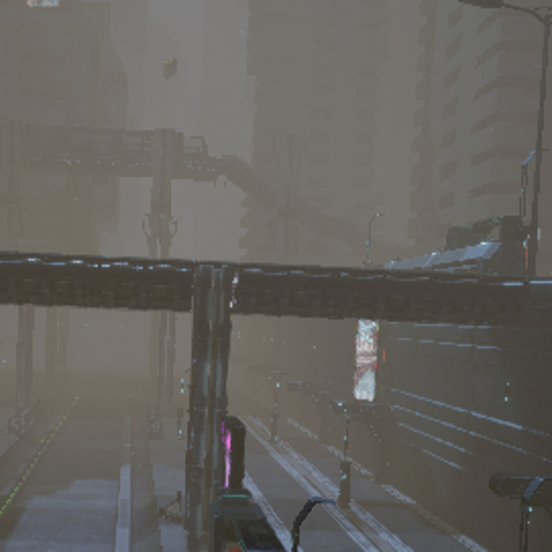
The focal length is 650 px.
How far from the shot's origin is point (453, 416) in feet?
113

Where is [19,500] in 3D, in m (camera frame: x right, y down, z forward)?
(-14.67, 12.87, 34.21)

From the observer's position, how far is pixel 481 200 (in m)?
63.2

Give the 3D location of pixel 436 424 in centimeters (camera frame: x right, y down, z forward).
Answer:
(813, 807, 3599)

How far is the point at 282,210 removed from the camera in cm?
7445

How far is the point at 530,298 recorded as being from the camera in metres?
29.2

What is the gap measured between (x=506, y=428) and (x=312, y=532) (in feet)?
31.7

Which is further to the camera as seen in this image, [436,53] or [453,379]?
[436,53]

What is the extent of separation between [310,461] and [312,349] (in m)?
15.7

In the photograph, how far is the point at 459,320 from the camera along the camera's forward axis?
97.2 feet

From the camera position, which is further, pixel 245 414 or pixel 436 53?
pixel 436 53

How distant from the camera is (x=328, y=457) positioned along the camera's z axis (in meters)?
48.2

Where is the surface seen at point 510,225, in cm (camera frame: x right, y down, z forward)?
(1185, -239, 3783)

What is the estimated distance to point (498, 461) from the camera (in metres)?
30.7

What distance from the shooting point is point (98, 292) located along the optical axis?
85.7 feet

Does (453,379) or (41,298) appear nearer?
(41,298)

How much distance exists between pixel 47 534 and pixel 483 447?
20914 mm

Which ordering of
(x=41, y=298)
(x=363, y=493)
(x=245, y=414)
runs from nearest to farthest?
(x=41, y=298)
(x=363, y=493)
(x=245, y=414)

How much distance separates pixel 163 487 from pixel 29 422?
21494mm

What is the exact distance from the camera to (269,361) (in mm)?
76964

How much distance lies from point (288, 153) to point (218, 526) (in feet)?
192

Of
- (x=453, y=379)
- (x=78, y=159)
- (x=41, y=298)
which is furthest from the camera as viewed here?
(x=78, y=159)

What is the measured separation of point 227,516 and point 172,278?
9.92m
